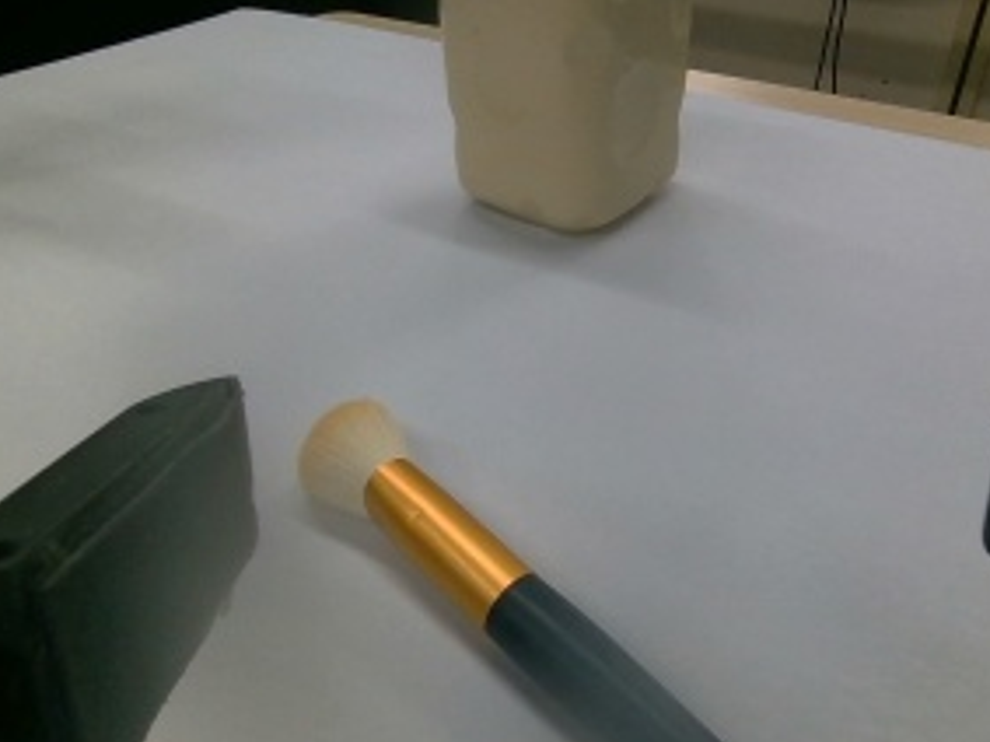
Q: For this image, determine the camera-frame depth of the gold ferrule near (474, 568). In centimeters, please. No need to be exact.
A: I'd estimate 17 cm.
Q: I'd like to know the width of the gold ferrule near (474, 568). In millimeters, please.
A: Looks like 15 mm.
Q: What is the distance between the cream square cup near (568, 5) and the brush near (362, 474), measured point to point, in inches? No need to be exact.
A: approx 7 in
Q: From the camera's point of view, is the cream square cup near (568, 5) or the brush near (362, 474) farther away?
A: Looks like the cream square cup.
